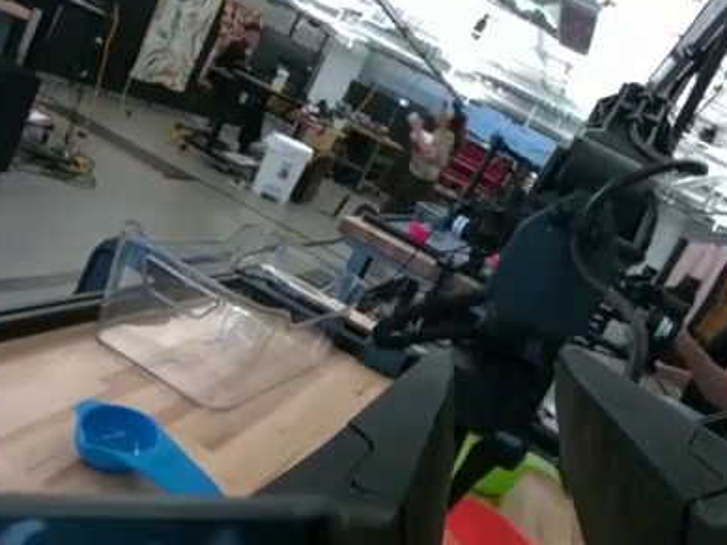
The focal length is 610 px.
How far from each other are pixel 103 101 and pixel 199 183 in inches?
50.21

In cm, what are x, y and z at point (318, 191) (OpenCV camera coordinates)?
(-38.4, -73.5, 560.7)

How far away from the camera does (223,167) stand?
18.103ft

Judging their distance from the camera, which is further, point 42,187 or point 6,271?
point 42,187

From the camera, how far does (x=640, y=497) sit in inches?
2.59

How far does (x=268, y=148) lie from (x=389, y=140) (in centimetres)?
101.7

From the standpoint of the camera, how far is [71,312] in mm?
574

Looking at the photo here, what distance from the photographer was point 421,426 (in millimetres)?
74

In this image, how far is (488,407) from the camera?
1.068ft

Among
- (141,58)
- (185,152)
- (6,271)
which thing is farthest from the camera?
(185,152)

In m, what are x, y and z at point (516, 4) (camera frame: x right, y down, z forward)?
(1.248, -2.191, 4.798)

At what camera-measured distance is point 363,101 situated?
535.1 centimetres

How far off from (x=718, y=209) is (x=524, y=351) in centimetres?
504.5

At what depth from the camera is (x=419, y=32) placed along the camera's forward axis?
16.778 ft

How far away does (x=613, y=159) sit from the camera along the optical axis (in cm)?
37.1

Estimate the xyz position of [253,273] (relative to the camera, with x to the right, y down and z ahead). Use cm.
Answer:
(-14.9, 0.1, 87.3)

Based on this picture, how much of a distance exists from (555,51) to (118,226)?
11.535ft

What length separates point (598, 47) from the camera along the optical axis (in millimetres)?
4666

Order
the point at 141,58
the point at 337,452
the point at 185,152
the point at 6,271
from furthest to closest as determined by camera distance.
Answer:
the point at 185,152, the point at 141,58, the point at 6,271, the point at 337,452

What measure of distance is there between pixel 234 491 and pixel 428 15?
5213mm

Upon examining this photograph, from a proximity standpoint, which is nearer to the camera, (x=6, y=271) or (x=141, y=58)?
(x=6, y=271)

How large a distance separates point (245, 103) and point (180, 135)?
69.6cm

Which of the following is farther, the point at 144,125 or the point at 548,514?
the point at 144,125
